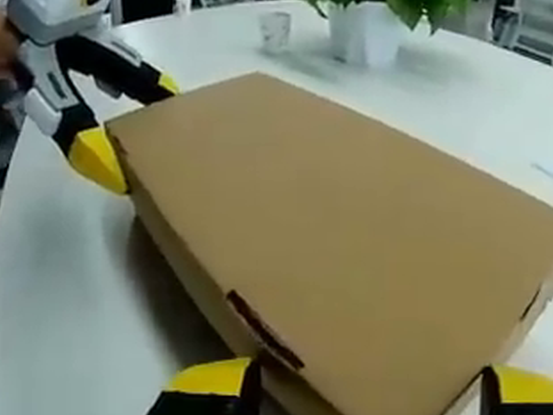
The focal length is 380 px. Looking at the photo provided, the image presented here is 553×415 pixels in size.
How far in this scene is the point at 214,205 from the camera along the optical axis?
17.3 cm

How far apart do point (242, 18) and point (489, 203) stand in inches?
48.49

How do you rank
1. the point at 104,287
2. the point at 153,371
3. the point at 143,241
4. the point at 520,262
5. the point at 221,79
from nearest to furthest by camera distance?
the point at 520,262, the point at 153,371, the point at 104,287, the point at 143,241, the point at 221,79

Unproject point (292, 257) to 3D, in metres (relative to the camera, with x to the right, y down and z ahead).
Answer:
(0.006, 0.018, 0.139)

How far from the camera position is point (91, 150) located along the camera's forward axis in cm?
20.9

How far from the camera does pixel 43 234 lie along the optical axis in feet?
1.02

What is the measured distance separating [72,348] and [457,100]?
22.79 inches

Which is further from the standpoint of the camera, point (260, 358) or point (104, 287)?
point (104, 287)

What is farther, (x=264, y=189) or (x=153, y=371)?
(x=153, y=371)

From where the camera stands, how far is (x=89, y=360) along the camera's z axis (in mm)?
209

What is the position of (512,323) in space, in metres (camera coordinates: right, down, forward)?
(0.076, 0.040, 0.103)

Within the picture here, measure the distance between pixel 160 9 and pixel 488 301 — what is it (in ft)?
8.88

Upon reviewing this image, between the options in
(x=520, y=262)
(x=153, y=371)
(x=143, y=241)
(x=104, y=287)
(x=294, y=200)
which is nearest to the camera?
(x=520, y=262)

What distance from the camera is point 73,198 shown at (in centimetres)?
35.5

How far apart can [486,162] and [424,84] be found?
0.859ft

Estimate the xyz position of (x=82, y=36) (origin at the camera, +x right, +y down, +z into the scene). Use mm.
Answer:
(-165, -130, 253)

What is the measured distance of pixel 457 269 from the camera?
12.4cm

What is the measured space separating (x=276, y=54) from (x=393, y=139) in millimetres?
608

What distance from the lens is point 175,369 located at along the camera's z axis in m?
0.20

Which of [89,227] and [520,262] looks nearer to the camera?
[520,262]

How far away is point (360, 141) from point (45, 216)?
1.040 feet

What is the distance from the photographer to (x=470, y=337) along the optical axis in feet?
0.33

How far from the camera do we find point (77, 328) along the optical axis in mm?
229
